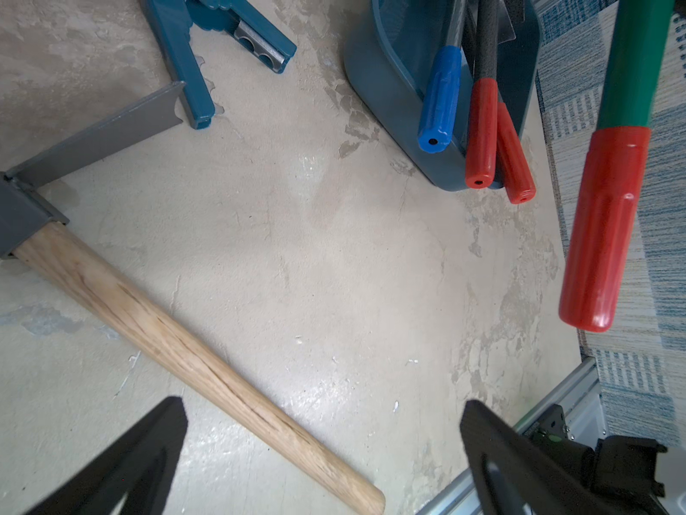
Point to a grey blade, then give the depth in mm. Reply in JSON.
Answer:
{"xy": [104, 134], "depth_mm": 155}

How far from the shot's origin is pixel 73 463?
0.532 ft

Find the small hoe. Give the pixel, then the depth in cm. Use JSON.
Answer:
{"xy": [606, 222], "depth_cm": 18.2}

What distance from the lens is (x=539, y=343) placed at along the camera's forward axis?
51.2 centimetres

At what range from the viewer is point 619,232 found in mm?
181

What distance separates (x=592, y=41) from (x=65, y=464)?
36.09 inches

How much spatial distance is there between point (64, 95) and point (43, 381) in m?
0.165

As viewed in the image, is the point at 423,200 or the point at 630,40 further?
the point at 423,200

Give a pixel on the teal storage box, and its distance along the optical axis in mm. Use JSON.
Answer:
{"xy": [377, 89], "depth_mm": 288}

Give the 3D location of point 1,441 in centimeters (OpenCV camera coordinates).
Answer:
(-18.4, 9.3, 14.6)

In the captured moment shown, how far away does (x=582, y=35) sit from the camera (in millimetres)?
584

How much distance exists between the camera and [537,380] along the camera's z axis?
498 millimetres

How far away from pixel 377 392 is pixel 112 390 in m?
0.225

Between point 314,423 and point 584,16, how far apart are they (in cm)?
82.2

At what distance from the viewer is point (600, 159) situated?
18.4 cm

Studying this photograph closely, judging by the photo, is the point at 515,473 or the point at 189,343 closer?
the point at 515,473

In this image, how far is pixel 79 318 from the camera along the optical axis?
0.168 m

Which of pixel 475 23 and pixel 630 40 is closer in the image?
pixel 630 40

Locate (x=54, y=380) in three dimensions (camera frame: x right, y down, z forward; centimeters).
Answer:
(-16.9, 6.7, 16.0)

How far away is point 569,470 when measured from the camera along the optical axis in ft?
1.295
